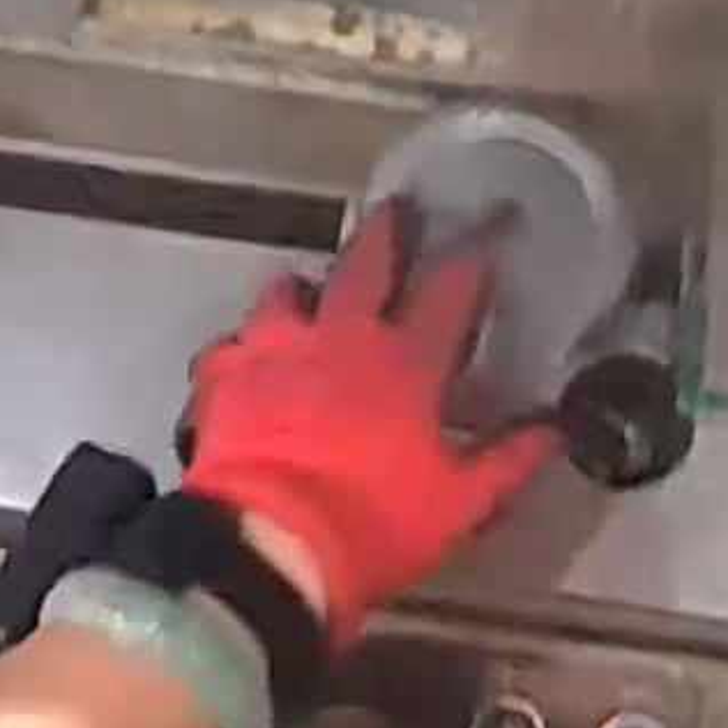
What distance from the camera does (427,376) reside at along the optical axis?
54.7cm

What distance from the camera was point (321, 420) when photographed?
53.2 cm

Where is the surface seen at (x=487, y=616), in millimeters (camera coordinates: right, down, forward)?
(48, 99, 675)

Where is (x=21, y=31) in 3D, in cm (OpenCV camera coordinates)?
(-13.1, -12.7, 66.4)

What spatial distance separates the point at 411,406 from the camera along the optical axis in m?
0.541

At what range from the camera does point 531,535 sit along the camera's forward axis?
672 mm

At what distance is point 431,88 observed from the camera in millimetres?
661

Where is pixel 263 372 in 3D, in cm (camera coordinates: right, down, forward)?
(-3.2, 0.3, 54.7)

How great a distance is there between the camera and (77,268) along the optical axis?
26.48 inches

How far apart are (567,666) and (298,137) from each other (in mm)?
237

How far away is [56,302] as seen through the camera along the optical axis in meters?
0.674

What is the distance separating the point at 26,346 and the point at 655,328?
244mm

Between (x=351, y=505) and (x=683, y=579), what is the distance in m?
0.213

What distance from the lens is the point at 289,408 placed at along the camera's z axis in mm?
535

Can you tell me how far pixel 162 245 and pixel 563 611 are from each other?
0.212 m

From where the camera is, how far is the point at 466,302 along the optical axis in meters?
0.563

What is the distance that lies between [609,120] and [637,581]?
0.180 meters

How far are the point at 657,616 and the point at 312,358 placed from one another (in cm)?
21.2

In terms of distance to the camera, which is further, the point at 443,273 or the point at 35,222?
the point at 35,222

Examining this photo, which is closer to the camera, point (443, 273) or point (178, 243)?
point (443, 273)
